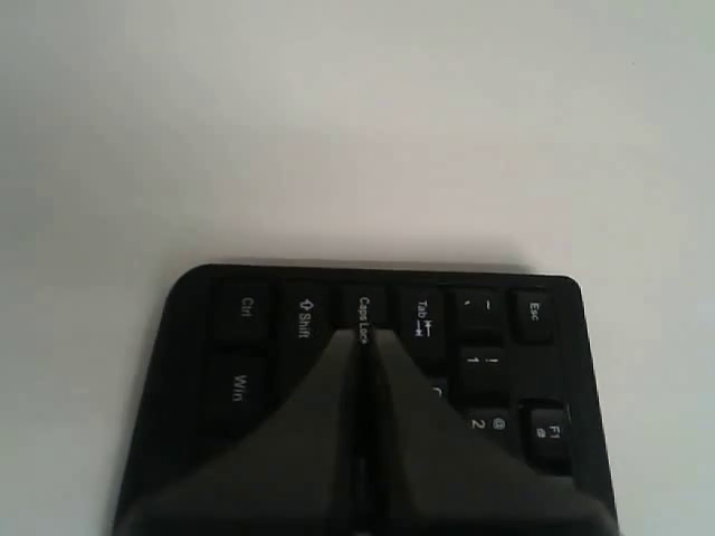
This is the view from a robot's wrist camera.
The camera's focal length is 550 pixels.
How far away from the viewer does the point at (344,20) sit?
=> ~24.3 centimetres.
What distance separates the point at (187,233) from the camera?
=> ~19.6 centimetres.
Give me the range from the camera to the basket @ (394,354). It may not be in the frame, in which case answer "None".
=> None
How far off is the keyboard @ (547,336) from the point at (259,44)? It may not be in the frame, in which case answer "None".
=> ~16.2 centimetres.
